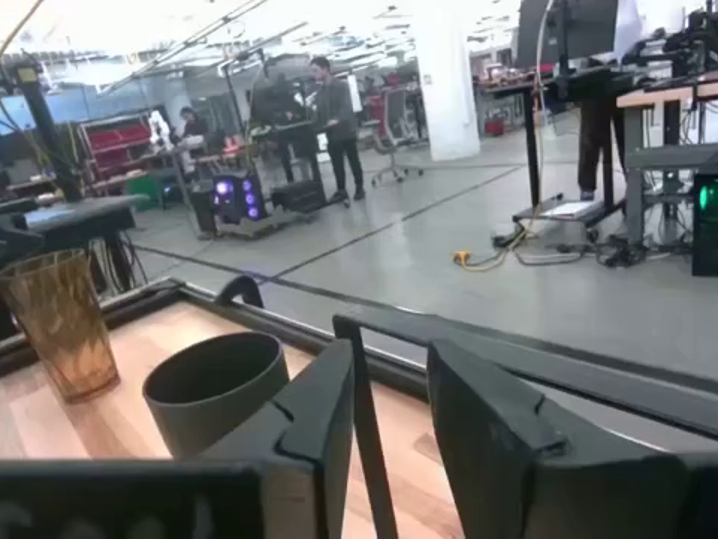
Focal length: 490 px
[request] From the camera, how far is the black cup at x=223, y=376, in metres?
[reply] 0.305 metres.
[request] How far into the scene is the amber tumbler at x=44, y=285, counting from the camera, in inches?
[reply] 19.3 inches.
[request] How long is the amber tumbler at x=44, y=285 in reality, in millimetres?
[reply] 169 millimetres.
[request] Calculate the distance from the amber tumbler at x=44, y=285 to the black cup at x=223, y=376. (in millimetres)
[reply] 299 millimetres.
